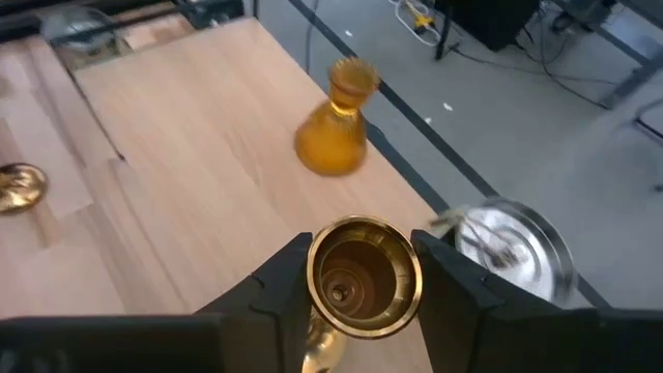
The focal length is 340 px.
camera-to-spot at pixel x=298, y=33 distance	1897mm.
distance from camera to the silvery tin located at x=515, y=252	199mm.
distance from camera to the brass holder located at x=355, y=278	105mm.
